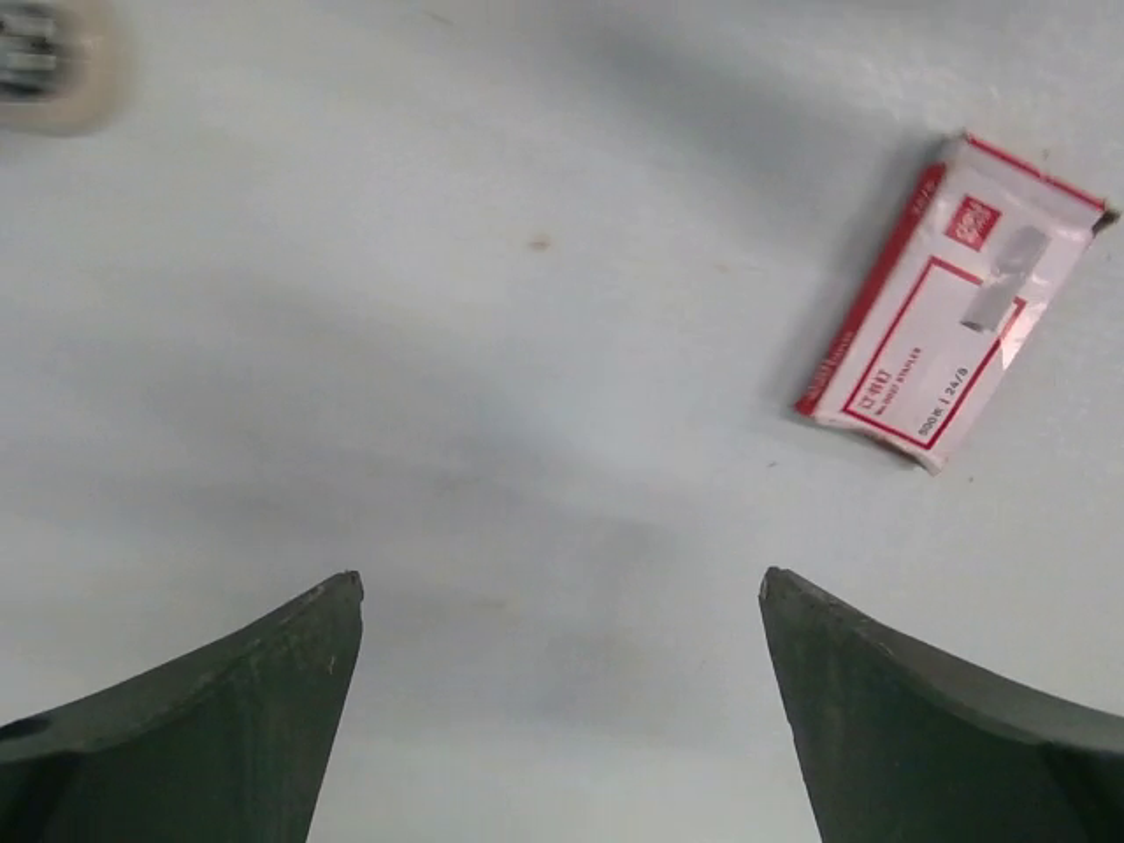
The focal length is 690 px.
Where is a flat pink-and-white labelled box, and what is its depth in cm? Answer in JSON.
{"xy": [958, 299], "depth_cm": 17.1}
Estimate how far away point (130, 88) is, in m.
0.173
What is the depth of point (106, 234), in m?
0.185
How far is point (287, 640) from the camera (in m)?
0.102
